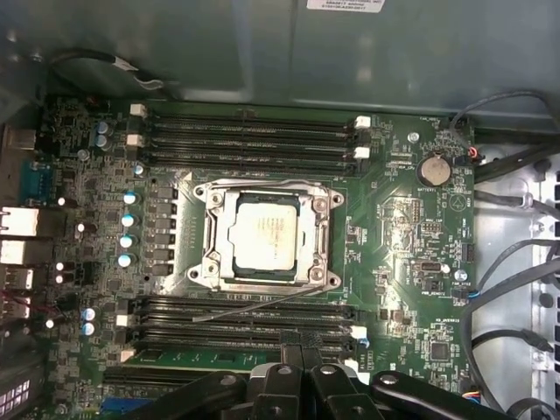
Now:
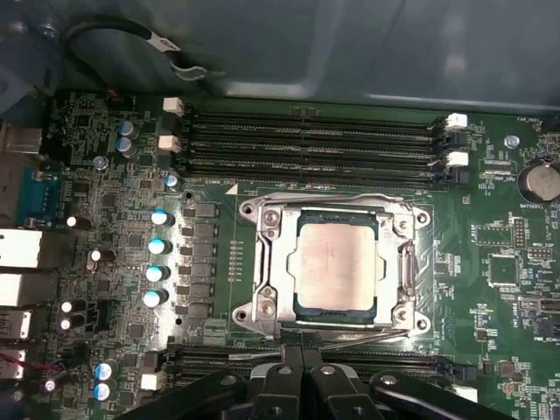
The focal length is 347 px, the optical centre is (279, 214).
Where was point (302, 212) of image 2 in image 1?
[241, 194]
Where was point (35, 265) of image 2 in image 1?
[34, 234]
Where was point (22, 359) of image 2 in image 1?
[28, 303]
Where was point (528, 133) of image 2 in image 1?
[427, 130]
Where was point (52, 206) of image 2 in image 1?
[46, 189]
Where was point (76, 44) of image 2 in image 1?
[59, 67]
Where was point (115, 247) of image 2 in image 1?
[96, 221]
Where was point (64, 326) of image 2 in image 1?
[58, 281]
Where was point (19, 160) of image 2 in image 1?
[19, 154]
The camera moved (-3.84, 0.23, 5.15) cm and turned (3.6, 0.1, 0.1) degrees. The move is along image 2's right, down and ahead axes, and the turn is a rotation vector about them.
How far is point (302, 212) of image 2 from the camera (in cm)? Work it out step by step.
In image 1: (241, 194)
Lens distortion: small
With the camera's turn undone = (241, 194) rotated by (-3.6, -0.1, -0.1) degrees = (240, 216)
Disparity in x = 240 − 302 = -62 px
Pixels from centre = 240 − 279 = -39 px
Depth = (focal length × move right − pixels from centre × move ahead) ÷ disparity = (347 × (-3.84) − (-39) × 5.15) ÷ (-62) = (-1332.48 − (-200.85)) ÷ (-62) = -1131.63 ÷ (-62) = 18.3 cm
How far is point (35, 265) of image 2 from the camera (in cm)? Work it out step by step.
In image 1: (34, 234)
Lens distortion: small
With the camera's turn undone = (34, 234) rotated by (-3.6, -0.1, -0.1) degrees = (32, 256)
Disparity in y = 256 − 265 = -9 px, too small to triangulate
Depth by eye ≈ 15.4 cm
